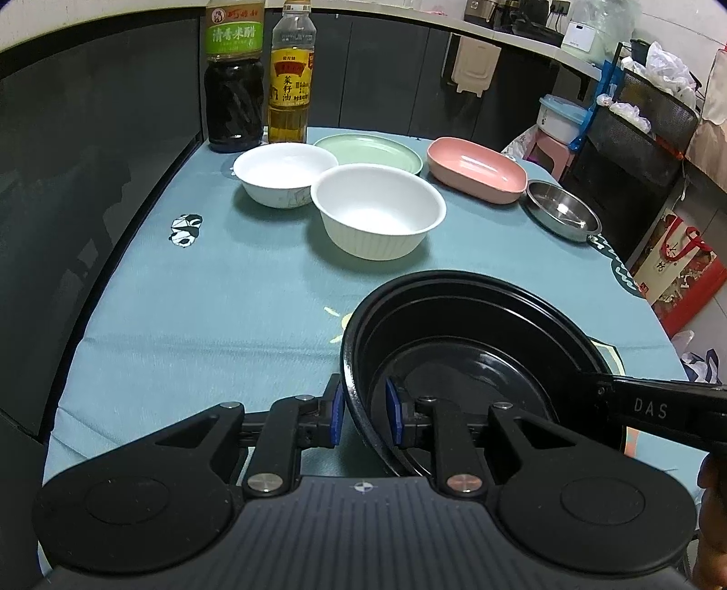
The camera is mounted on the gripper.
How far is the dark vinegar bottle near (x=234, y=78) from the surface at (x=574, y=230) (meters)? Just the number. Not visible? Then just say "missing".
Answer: 0.468
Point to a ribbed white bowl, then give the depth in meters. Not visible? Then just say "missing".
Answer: (x=380, y=209), 0.328 metres
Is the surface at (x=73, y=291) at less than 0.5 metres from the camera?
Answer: Yes.
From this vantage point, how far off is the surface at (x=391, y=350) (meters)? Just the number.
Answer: 0.203
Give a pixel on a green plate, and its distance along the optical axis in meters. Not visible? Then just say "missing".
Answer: (x=368, y=151), 0.448 metres
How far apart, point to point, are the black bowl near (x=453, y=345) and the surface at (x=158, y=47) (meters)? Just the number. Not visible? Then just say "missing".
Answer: 0.638
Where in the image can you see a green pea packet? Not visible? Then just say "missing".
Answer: missing
